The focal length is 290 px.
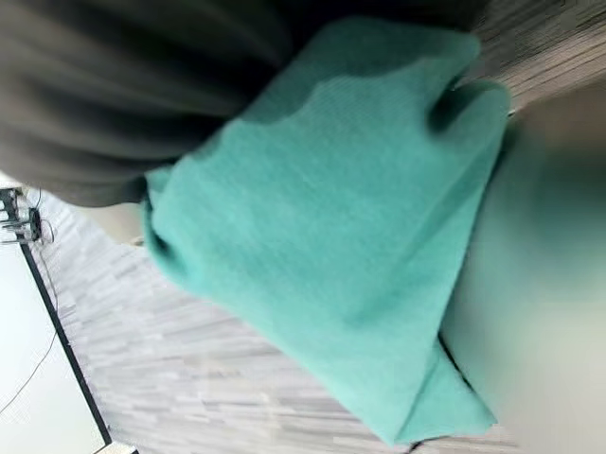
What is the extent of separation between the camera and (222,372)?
110.5 cm

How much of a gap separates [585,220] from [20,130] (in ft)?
0.572

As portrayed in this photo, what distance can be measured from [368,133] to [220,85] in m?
0.044

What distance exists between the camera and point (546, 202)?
0.109 m

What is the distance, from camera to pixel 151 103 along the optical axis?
64 millimetres

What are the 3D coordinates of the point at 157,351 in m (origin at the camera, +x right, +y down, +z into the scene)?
(-0.651, 0.536, 1.352)

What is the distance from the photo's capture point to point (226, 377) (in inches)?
43.14

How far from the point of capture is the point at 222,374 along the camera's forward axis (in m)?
1.107

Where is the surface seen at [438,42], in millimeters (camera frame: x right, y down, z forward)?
(34, -46, 67)

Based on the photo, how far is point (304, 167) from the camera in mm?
88

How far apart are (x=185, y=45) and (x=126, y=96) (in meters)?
0.017

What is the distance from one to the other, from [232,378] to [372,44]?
119.2 centimetres

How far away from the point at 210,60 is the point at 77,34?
0.024 metres

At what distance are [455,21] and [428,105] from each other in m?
0.021

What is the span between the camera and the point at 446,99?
0.074 metres

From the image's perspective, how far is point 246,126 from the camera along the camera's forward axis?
0.234 feet

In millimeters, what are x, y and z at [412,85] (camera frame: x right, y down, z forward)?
(28, -36, 68)

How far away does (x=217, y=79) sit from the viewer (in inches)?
2.55
